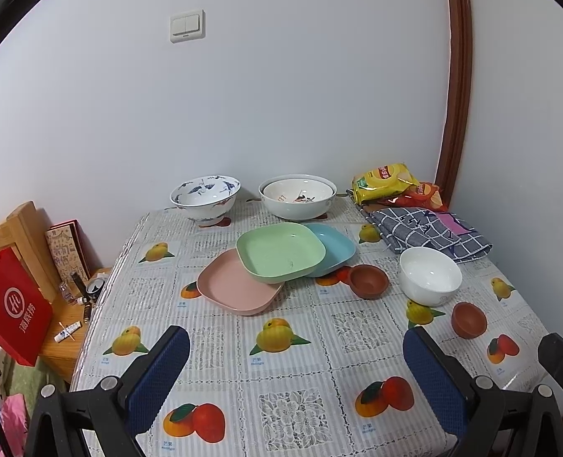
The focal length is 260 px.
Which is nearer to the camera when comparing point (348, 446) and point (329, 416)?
point (348, 446)

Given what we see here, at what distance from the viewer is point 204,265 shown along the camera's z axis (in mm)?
487

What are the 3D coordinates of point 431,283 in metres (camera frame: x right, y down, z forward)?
(0.280, 0.097, 0.409)

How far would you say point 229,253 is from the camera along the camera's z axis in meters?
0.48

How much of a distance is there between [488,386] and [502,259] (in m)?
0.75

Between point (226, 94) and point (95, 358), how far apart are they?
656 millimetres

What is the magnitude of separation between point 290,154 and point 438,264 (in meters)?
0.49

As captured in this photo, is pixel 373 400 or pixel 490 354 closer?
pixel 373 400

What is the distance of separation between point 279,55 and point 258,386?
0.72 metres

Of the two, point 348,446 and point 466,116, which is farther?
point 466,116

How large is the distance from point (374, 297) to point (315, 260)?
0.402ft

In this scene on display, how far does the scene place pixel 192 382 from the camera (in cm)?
28.2

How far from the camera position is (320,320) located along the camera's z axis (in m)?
0.37

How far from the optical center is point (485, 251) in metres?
0.46

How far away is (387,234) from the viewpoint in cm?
53.1

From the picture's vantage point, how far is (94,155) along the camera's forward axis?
60.3 cm

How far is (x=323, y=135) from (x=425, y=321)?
550 mm

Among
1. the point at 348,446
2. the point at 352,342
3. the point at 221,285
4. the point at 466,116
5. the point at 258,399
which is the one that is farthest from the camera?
the point at 466,116

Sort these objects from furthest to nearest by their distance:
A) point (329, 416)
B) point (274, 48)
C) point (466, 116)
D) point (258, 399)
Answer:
point (466, 116) > point (274, 48) > point (258, 399) > point (329, 416)

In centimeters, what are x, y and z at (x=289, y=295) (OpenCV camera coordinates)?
(1.4, 11.3, 42.0)

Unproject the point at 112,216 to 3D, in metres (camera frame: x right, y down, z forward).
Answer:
(-0.551, -0.055, 0.705)

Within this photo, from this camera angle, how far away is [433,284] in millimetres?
406

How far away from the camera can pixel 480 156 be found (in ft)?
1.96
